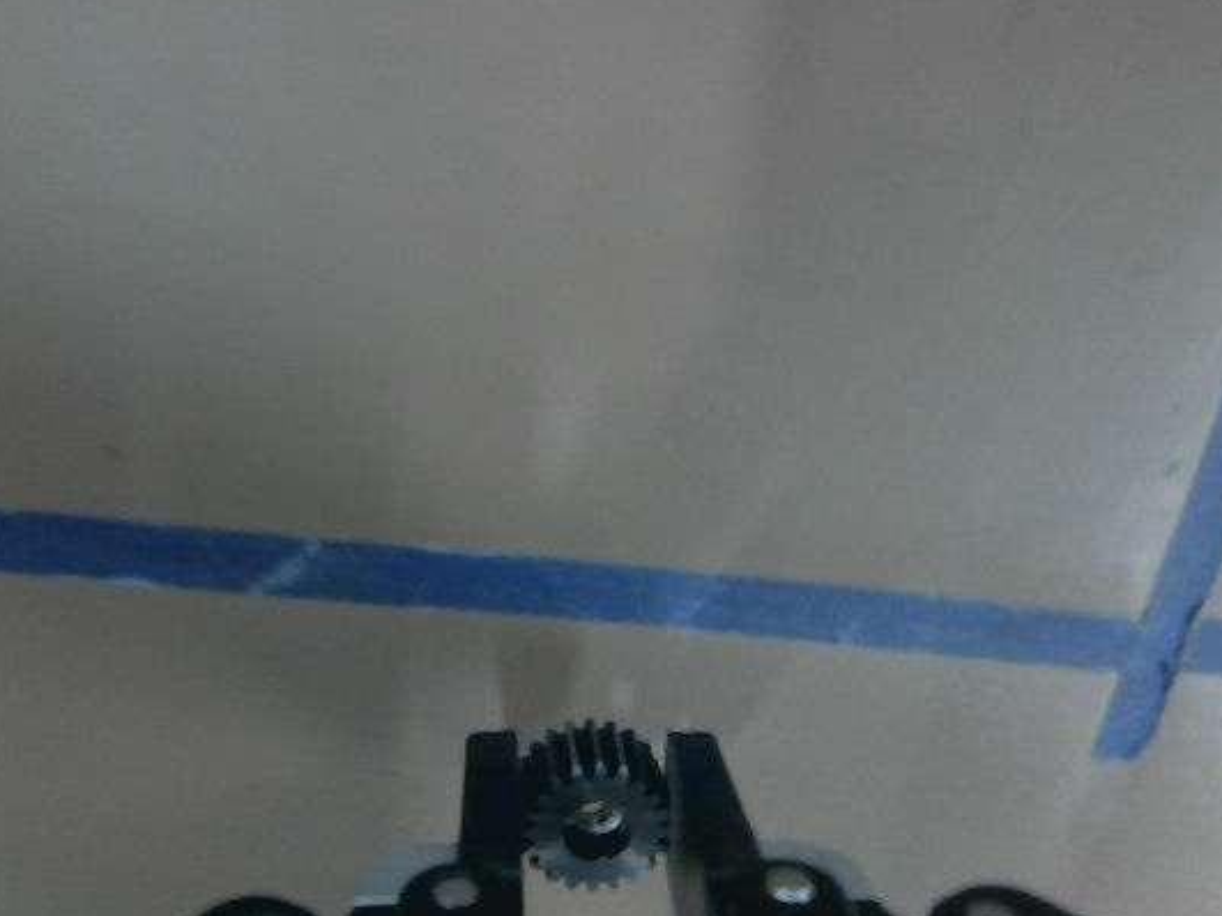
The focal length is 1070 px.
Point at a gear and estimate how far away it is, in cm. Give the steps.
Location: (597, 785)
Edges: (586, 724), (603, 881)
Apparent size = √((603 - 586)² + (881 - 724)²) = 158 px
Physical size ≈ 2.2 cm
Depth = focal length × physical size / apparent size = 1070 × 2.2 / 158 = 14.9 cm
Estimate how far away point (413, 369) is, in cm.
14.7
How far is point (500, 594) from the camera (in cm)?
16.0
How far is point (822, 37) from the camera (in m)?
0.14
